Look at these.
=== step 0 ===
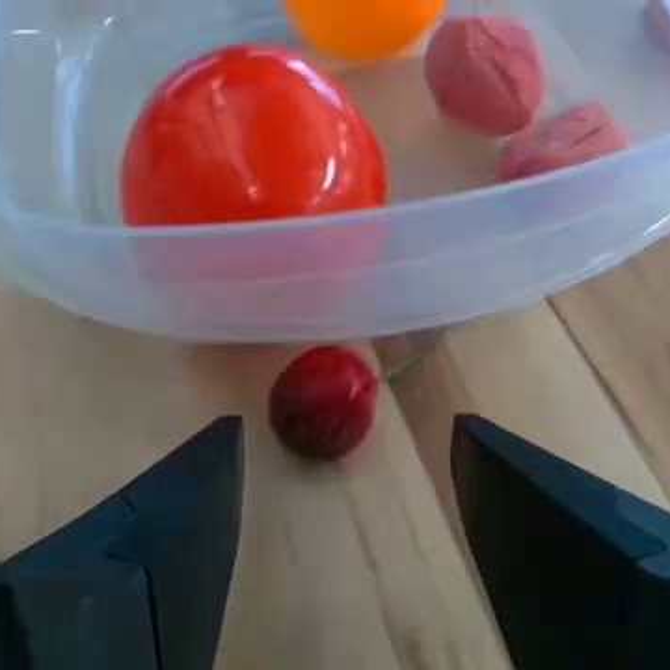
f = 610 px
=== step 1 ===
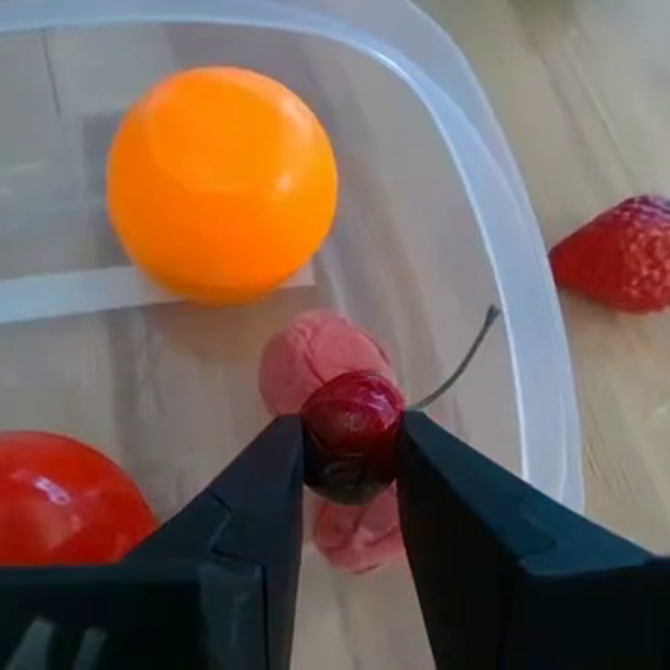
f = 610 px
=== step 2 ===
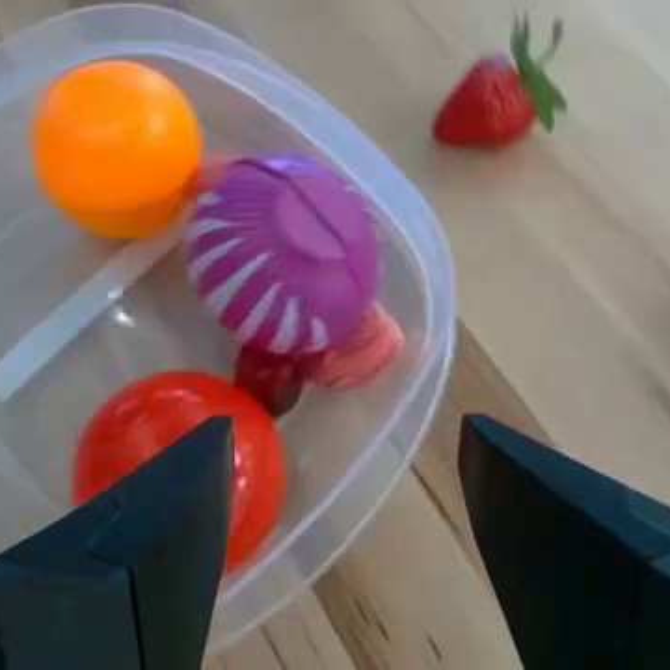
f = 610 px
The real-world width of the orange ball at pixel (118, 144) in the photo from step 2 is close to 50 millimeters.
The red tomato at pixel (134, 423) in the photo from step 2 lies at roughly 144 millimeters from the camera.
